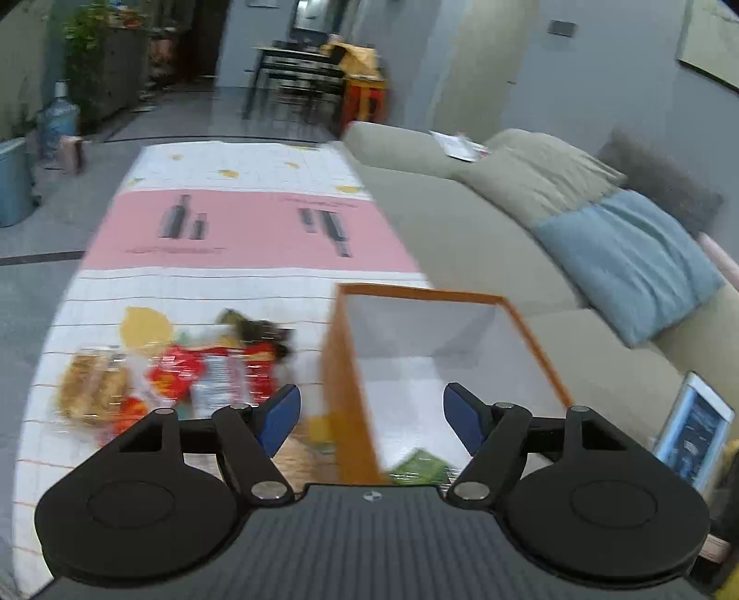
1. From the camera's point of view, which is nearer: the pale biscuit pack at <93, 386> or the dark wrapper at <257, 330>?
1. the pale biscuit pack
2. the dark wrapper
1. the pale biscuit pack
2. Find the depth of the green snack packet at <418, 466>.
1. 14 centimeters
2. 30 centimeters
2. 30 centimeters
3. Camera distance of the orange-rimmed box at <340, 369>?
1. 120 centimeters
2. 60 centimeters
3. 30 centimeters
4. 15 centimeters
3. 30 centimeters
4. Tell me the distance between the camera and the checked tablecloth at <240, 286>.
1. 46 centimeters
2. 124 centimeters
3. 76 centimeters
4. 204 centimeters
1. 46 centimeters
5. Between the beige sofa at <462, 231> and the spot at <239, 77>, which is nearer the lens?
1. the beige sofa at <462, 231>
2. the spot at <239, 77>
1. the beige sofa at <462, 231>
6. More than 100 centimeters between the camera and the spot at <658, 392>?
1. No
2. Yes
1. No
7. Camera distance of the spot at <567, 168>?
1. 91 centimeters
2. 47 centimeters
1. 91 centimeters
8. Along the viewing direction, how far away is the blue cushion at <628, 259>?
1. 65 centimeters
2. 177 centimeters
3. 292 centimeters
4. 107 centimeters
1. 65 centimeters
